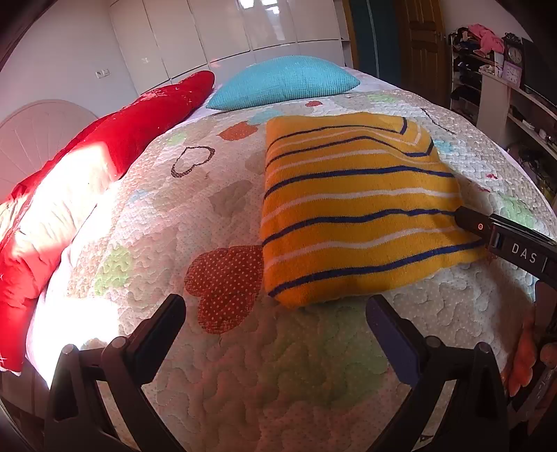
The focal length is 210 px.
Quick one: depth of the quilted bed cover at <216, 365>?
14.1 cm
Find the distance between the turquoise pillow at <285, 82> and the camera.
47.7 cm
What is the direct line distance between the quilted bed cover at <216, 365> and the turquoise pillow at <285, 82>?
61.7 cm
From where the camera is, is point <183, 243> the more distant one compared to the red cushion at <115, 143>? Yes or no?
no
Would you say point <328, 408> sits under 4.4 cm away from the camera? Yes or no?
no
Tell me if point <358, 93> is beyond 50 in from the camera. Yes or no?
no
